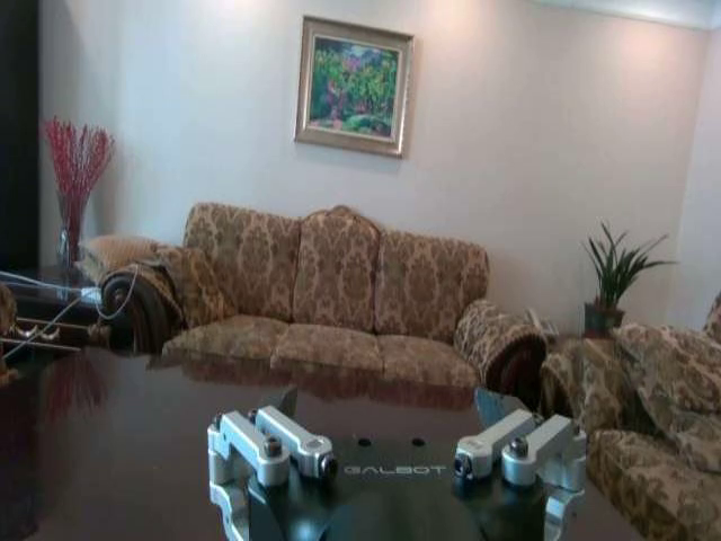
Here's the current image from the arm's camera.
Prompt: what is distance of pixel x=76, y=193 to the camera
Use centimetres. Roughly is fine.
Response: 247 cm

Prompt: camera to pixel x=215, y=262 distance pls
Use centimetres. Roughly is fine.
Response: 237 cm

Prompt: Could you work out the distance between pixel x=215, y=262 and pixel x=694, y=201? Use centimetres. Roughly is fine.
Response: 351 cm

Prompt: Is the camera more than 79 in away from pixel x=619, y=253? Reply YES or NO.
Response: YES

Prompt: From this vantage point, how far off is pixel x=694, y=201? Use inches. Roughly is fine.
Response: 109 in

